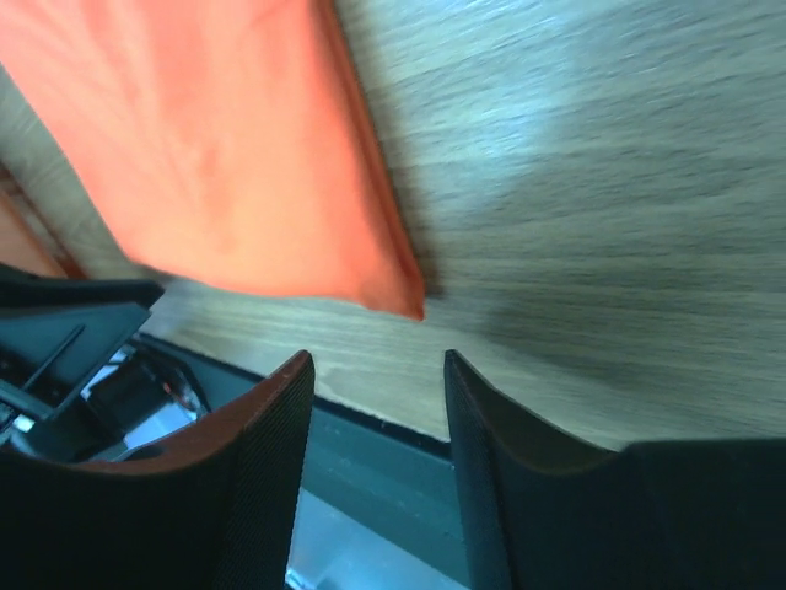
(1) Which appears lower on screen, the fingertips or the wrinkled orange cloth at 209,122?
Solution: The fingertips
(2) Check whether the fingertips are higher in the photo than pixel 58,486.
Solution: Yes
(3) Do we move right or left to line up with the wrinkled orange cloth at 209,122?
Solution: Left!
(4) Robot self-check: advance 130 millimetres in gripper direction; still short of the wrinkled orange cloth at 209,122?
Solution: no
